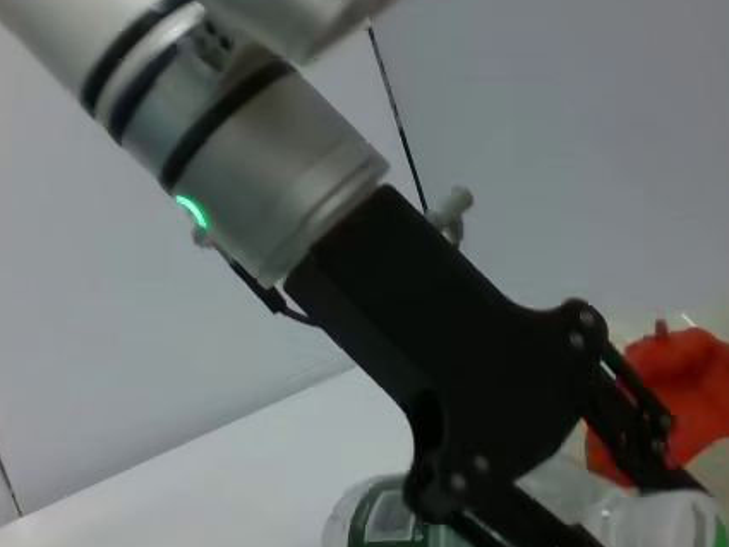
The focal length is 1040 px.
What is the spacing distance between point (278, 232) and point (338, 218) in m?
0.018

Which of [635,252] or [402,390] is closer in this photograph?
[402,390]

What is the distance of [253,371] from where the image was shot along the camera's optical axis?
0.869 metres

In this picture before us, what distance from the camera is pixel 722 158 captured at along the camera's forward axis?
631 mm

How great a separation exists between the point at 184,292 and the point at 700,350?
478 mm

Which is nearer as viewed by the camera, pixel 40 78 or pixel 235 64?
pixel 235 64

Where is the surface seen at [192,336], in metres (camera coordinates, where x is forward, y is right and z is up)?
(0.846, -0.140, -0.052)

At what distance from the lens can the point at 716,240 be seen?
658 mm

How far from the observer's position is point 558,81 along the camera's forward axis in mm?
725

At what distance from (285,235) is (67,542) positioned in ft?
1.504

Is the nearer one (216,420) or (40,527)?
(40,527)

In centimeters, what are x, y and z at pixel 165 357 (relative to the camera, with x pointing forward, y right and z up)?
(83.8, -16.0, -6.8)

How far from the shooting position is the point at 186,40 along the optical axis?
30.3 centimetres

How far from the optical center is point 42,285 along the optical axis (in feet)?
2.607

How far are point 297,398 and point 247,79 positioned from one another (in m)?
0.575

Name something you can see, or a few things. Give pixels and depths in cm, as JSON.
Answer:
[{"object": "orange", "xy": [686, 381], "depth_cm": 46.4}]

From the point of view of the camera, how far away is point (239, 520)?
62.5 centimetres

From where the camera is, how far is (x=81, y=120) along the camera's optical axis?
799mm
